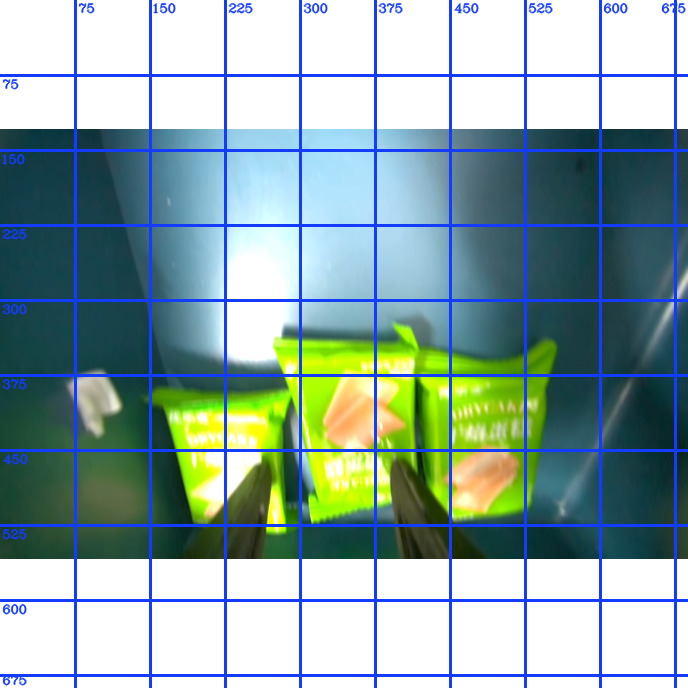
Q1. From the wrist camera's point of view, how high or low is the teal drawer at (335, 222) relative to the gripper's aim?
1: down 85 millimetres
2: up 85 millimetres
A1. 2

